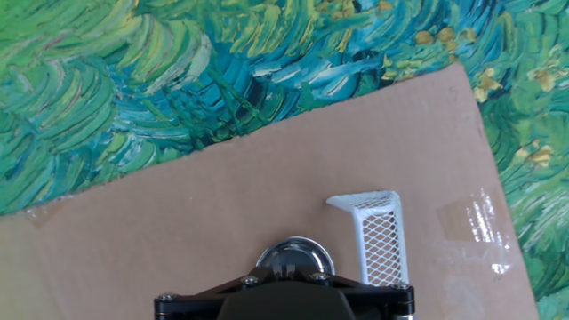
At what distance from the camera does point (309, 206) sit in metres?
0.312

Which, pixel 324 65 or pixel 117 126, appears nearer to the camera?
pixel 117 126

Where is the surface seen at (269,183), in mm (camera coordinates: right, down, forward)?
(-14, 13, 305)

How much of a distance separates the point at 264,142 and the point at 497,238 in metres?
0.217

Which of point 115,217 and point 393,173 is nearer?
point 115,217

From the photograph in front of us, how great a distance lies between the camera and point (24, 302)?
0.272 meters

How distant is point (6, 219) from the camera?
0.270m

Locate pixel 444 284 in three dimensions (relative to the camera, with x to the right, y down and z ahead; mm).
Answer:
(131, 99, 337)

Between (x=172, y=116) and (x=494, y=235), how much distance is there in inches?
11.15

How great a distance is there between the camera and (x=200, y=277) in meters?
0.295

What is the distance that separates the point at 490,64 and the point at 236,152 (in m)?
0.231

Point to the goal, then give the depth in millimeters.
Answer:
(378, 233), 312 millimeters

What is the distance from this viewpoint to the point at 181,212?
0.293 m

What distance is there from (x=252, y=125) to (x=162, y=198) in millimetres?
85

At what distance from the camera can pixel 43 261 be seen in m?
0.274

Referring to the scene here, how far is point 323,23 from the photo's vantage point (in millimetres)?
316

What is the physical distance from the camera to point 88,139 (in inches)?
11.11

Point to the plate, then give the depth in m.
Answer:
[296,258], 0.293 m
